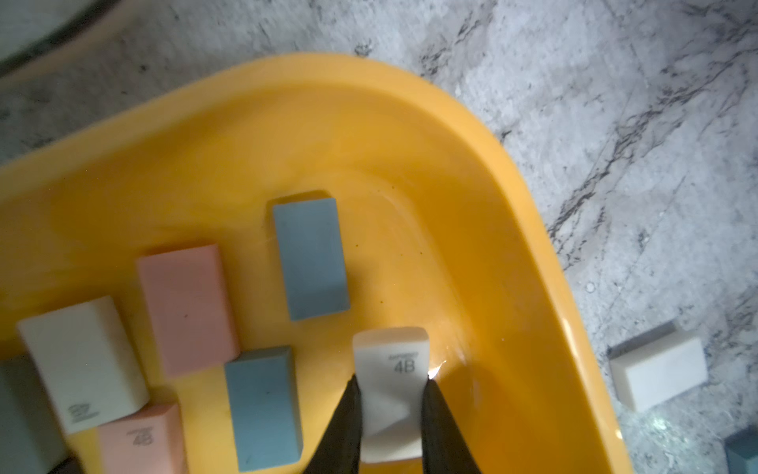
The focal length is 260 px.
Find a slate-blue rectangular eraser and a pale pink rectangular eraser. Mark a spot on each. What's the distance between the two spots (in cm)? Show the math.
Slate-blue rectangular eraser: pixel (306, 221), depth ≈ 10.0 cm
Pale pink rectangular eraser: pixel (182, 275), depth ≈ 9.5 cm
Difference in the image plane ≈ 4.7 cm
Depth difference = 10.0 - 9.5 = 0.5 cm
Total distance = √(difference in the image plane² + depth difference²) = √(4.7² + 0.5²) = 4.7 cm
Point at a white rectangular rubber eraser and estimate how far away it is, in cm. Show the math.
Position in the image: (661, 369)
Edges: (648, 344), (672, 397)
Apparent span = √((672 - 648)² + (397 - 344)²) = 58 px
Physical span ≈ 2.8 cm
Distance = focal length · physical span / apparent span = 260 · 2.8 / 58 = 12.6 cm
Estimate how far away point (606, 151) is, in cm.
12.5
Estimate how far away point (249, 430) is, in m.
0.103
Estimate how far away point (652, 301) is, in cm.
13.4
